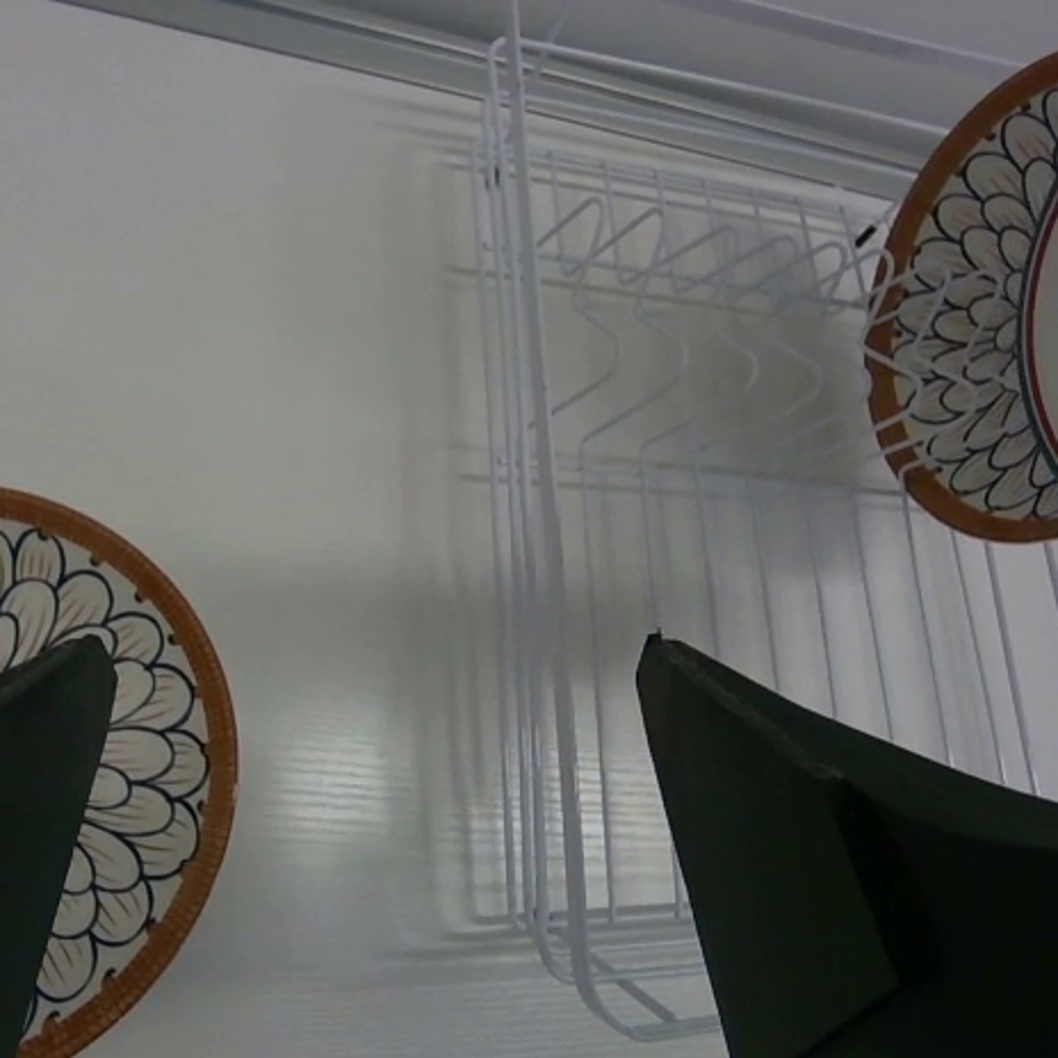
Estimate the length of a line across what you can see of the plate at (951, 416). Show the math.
Real size ≈ 19.0 cm
Opposite edges: (969, 533), (1009, 81)
Apparent size = √((1009 − 969)² + (533 − 81)²) = 454 px
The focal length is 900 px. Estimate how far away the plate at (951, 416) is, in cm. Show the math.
Distance = focal length × real size ÷ apparent size = 900 × 19.0 ÷ 454 = 37.7 cm
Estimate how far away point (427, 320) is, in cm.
43.5
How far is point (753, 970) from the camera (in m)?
0.102
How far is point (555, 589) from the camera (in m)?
0.411
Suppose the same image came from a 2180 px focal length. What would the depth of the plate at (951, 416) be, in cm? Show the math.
Distance = focal length × real size ÷ apparent size = 2180 × 19.0 ÷ 454 = 91.2 cm
